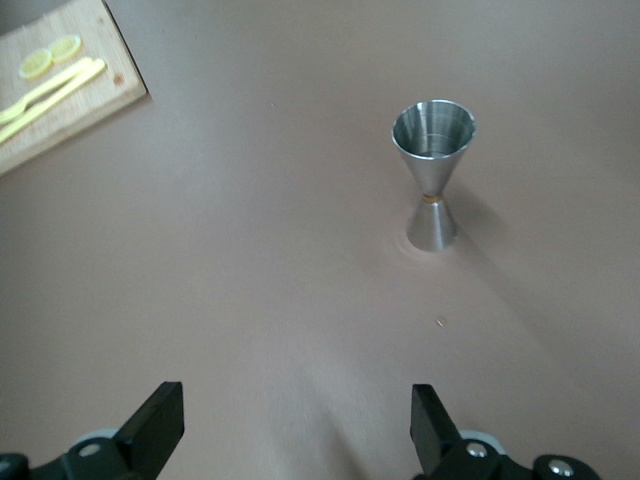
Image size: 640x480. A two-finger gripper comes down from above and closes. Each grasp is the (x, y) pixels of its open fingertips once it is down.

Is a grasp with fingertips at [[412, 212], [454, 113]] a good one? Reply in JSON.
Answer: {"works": true}

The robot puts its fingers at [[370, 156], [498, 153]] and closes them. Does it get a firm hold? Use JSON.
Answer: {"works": true}

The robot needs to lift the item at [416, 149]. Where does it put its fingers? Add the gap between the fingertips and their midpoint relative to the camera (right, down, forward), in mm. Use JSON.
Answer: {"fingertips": [[378, 160], [488, 157]], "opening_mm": 72, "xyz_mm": [73, -58, 261]}

